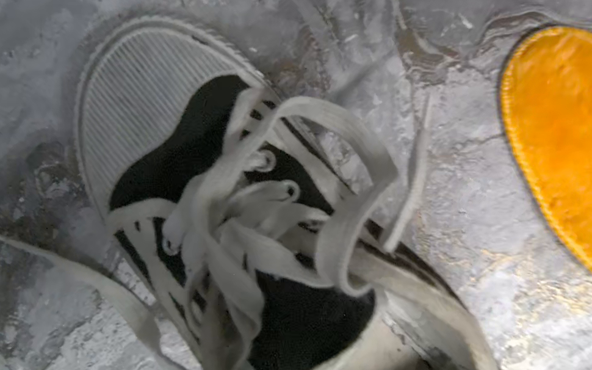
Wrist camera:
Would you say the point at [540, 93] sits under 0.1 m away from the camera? no
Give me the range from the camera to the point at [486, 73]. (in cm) The camera is 18.6 cm from the point at [486, 73].
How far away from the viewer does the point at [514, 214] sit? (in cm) Depth: 18.2 cm.
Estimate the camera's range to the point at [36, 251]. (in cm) The point at [36, 251] sits about 21.4 cm away.
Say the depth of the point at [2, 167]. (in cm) Its depth is about 22.8 cm.
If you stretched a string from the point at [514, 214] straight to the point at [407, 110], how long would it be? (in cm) Looks like 7.0 cm.
